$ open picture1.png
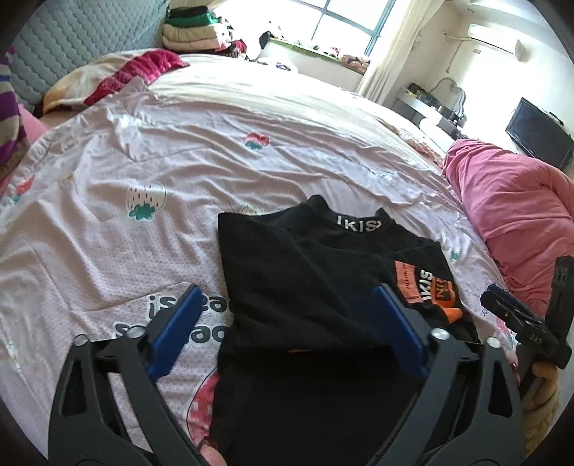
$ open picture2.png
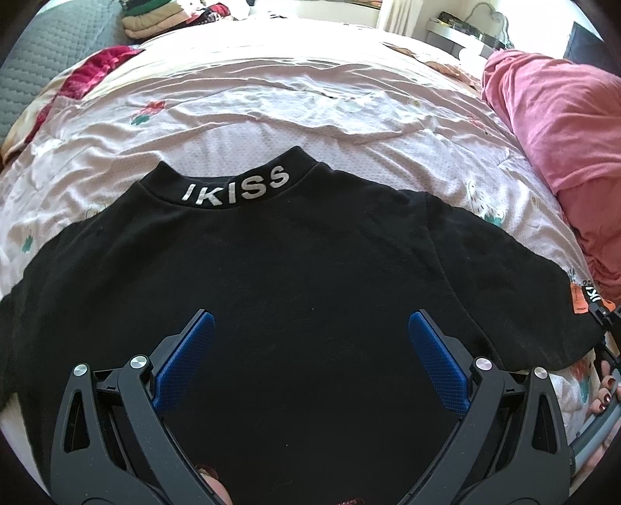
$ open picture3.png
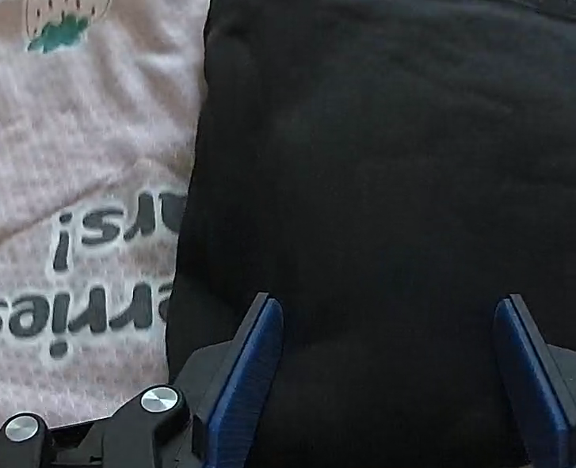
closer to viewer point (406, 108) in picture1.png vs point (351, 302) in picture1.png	point (351, 302) in picture1.png
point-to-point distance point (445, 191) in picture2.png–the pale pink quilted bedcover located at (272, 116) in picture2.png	21.4 centimeters
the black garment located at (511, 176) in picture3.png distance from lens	14.0 centimeters
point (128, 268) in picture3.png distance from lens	15.3 centimeters
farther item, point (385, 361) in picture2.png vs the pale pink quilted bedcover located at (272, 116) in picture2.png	the pale pink quilted bedcover located at (272, 116) in picture2.png
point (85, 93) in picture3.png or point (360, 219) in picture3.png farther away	point (85, 93) in picture3.png
